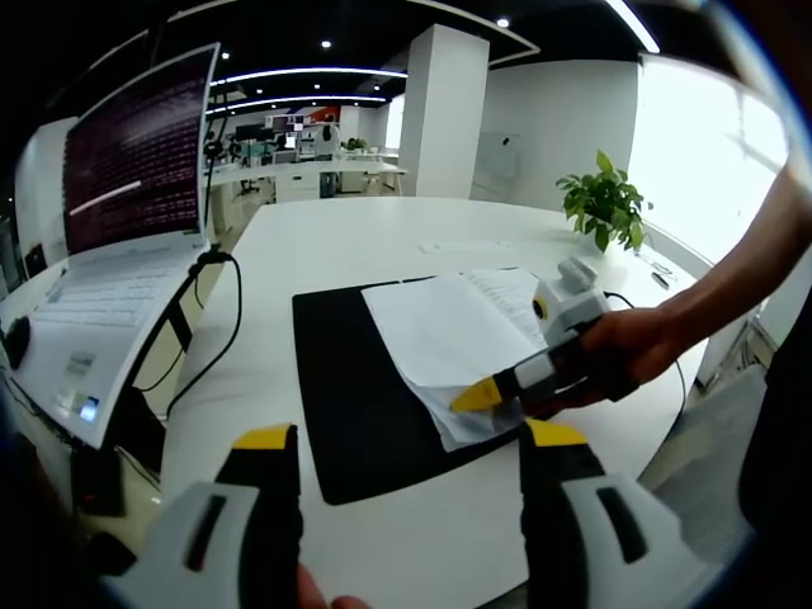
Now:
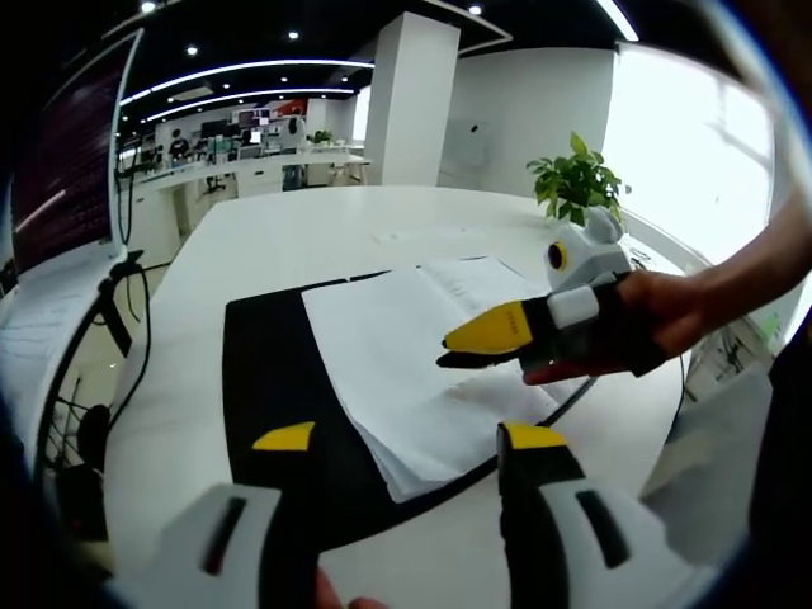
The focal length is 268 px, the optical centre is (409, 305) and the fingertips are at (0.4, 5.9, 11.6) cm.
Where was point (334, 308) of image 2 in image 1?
[391, 305]
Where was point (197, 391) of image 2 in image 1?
[269, 367]
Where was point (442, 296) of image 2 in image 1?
[482, 299]
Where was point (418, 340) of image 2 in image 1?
[464, 334]
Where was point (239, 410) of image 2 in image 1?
[313, 383]
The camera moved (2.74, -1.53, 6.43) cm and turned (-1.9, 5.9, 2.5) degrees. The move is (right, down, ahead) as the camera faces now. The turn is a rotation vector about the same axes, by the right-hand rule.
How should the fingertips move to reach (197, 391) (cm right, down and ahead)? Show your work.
Match in image 1: (269, 367)
Lens distortion: too large to triangulate
Estimated depth ≈ 19.5 cm
Right of the camera ≈ -21.3 cm
Down from the camera ≈ 8.7 cm
Offset = (right, down, depth) − fingertips = (-21.3, 8.7, 19.5) − (0.4, 5.9, 11.6) = (-21.7, 2.8, 7.9) cm
Between the fingers? no
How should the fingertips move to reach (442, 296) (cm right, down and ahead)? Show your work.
Match in image 1: (482, 299)
Lens distortion: too large to triangulate
Estimated depth ≈ 37.0 cm
Right of the camera = (x − centre x) × depth / focal length = (442 − 409) × 37.0 / 268 = 4.6 cm
Down from the camera = (y − centre y) × depth / focal length = (296 − 305) × 37.0 / 268 = -1.2 cm
Offset = (right, down, depth) − fingertips = (4.6, -1.2, 37.0) − (0.4, 5.9, 11.6) = (4.2, -7.1, 25.4) cm
Between the fingers? no
